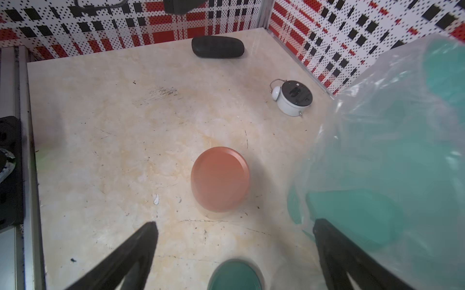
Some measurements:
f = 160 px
- Is the terracotta brown lid located at (x=220, y=174) inside 30cm of the manipulator's finger tips? Answer in JSON.
- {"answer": true}
